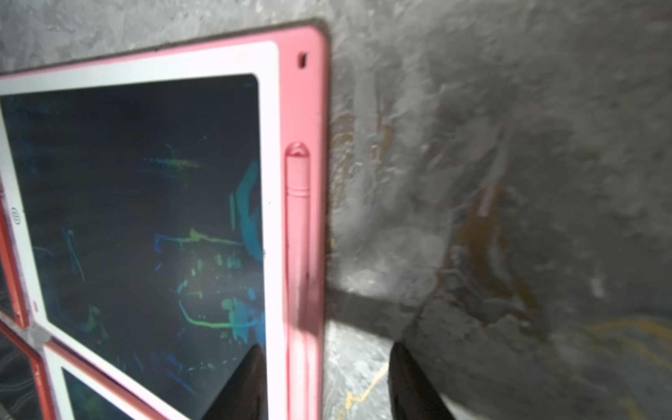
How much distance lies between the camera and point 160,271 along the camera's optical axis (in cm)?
14.0

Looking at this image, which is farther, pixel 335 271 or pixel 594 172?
pixel 335 271

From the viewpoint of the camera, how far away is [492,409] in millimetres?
85

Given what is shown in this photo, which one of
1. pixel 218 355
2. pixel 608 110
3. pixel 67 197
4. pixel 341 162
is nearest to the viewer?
pixel 608 110

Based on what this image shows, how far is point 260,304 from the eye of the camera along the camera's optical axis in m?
0.11

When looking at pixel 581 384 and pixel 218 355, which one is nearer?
pixel 581 384

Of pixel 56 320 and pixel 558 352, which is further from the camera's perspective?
pixel 56 320

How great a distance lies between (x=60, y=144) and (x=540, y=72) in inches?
8.96

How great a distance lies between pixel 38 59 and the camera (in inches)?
6.18

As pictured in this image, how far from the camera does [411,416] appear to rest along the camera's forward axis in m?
0.08

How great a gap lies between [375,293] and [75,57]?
18.6 centimetres

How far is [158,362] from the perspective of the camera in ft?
0.52

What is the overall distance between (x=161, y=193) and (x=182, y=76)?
0.05m

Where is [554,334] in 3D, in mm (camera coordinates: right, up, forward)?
(56, -30, 74)

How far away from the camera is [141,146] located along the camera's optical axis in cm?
12.6

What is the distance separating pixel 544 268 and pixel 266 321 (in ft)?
0.31

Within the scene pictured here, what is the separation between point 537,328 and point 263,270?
0.09 meters

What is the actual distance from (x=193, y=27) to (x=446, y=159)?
103 mm

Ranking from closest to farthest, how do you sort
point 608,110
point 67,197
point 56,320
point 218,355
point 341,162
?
1. point 608,110
2. point 341,162
3. point 218,355
4. point 67,197
5. point 56,320

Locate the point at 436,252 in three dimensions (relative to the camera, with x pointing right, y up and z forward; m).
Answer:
(0.029, -0.011, 0.083)

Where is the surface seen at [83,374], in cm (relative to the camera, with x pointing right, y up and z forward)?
(-18.9, -11.5, 20.9)

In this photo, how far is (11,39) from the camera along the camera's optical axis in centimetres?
16.7

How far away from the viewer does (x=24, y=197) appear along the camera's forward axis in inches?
7.72
